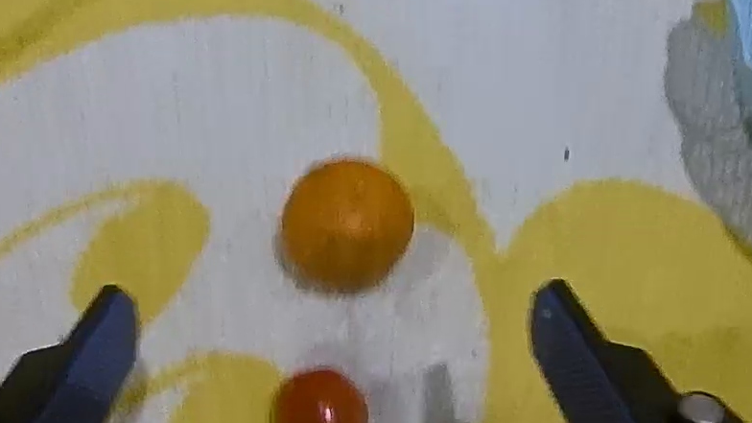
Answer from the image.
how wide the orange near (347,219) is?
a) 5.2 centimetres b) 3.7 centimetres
b) 3.7 centimetres
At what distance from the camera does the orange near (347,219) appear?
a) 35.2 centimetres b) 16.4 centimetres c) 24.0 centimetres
b) 16.4 centimetres
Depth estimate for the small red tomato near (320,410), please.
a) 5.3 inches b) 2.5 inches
a) 5.3 inches
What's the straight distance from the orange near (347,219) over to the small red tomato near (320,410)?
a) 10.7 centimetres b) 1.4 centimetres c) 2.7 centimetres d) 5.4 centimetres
d) 5.4 centimetres
